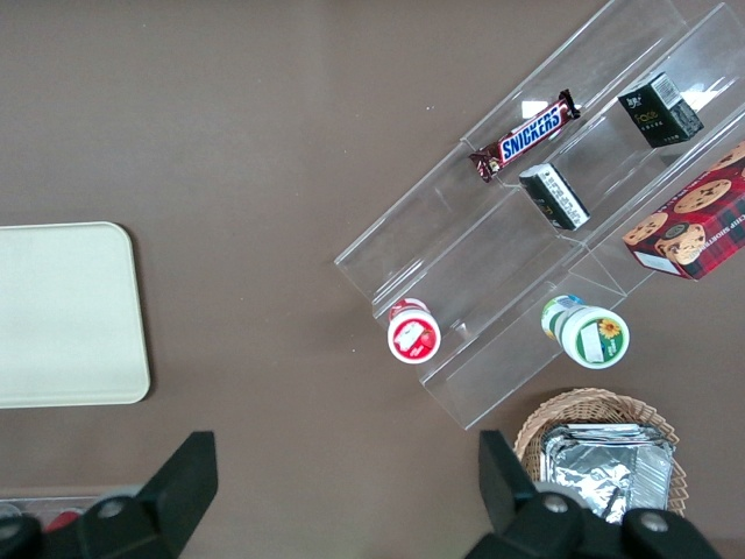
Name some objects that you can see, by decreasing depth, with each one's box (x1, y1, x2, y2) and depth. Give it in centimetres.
1. wicker basket: [515, 389, 688, 516]; 63.9 cm
2. clear plastic tray: [336, 1, 745, 427]; 62.8 cm
3. chocolate candy bar: [469, 90, 580, 183]; 51.7 cm
4. white red round container: [388, 298, 441, 365]; 44.5 cm
5. chocolate candy bar: [519, 164, 589, 231]; 43.5 cm
6. white green round container: [541, 295, 630, 369]; 37.6 cm

